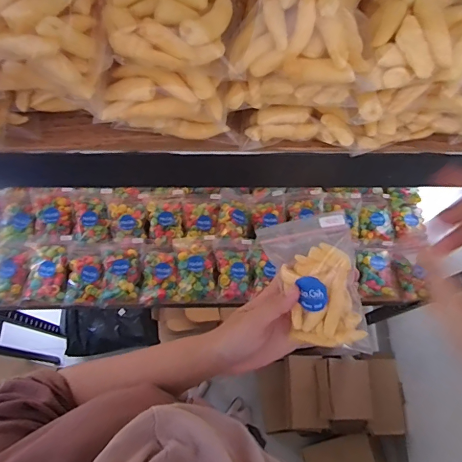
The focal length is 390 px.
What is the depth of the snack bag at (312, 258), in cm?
32.0
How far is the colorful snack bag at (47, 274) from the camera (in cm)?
69.5
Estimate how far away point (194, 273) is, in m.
0.688
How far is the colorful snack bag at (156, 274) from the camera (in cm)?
69.8
